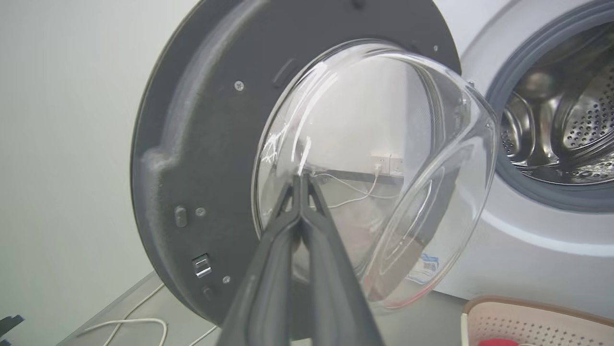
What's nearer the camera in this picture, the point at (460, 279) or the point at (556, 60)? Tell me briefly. That would be the point at (556, 60).
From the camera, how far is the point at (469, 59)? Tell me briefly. I'd say 38.7 centimetres.
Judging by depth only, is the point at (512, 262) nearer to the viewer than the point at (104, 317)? Yes
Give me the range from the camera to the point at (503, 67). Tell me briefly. Roughly 37.5 centimetres from the viewpoint.
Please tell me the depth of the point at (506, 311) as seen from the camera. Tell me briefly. It's roughly 43.4 centimetres from the lens.
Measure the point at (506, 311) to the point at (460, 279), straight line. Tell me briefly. Approximately 11.9 centimetres.
